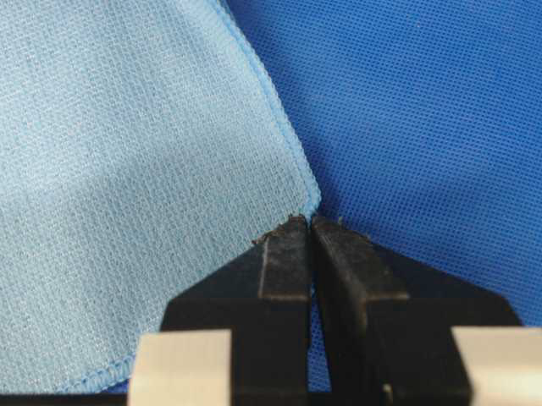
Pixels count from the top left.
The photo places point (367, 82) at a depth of 17 cm.
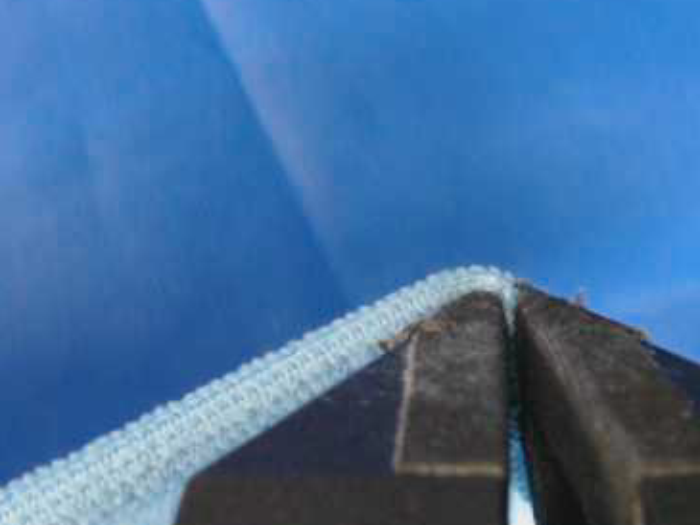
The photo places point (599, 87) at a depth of 24 cm.
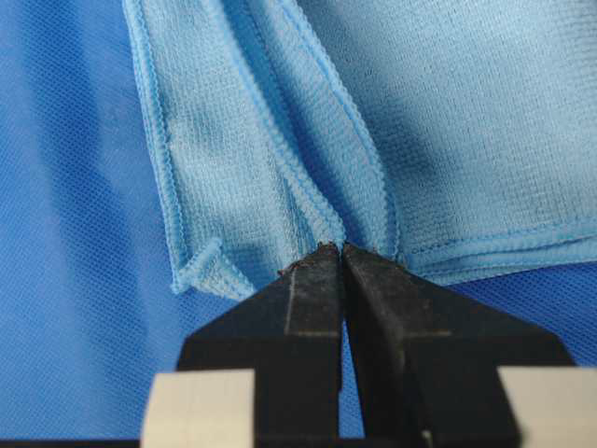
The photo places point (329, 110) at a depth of 17 cm.
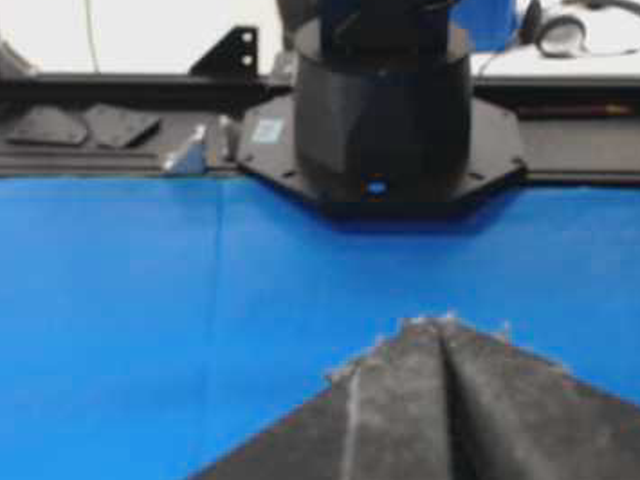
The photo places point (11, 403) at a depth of 59 cm.
